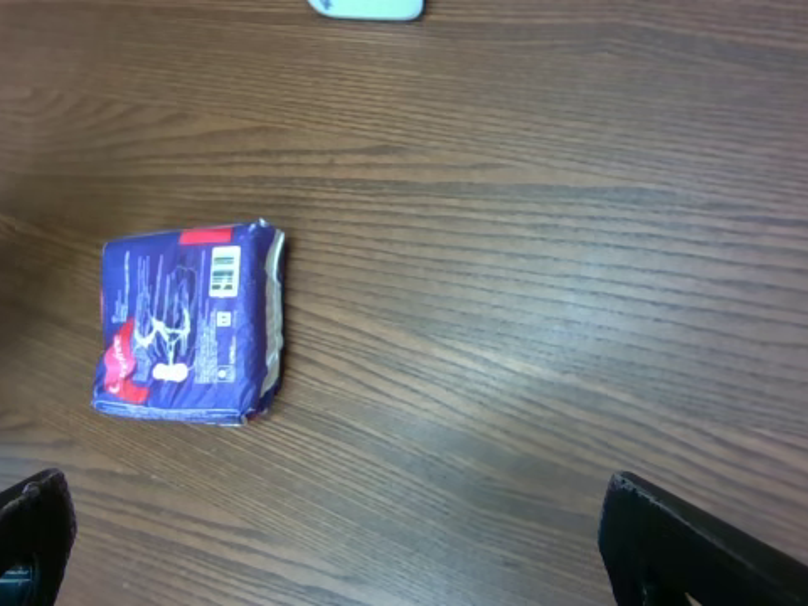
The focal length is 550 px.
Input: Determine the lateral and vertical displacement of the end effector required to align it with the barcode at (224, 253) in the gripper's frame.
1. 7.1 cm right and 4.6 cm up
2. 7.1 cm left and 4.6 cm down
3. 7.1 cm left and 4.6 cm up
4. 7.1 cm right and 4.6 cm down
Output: 2. 7.1 cm left and 4.6 cm down
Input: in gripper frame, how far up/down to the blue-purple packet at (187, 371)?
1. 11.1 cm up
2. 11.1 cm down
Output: 2. 11.1 cm down
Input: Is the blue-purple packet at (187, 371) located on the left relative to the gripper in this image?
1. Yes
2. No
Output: 1. Yes
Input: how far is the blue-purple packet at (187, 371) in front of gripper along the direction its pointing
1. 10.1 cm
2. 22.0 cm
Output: 2. 22.0 cm
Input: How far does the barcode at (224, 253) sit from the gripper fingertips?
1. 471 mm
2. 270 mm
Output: 2. 270 mm
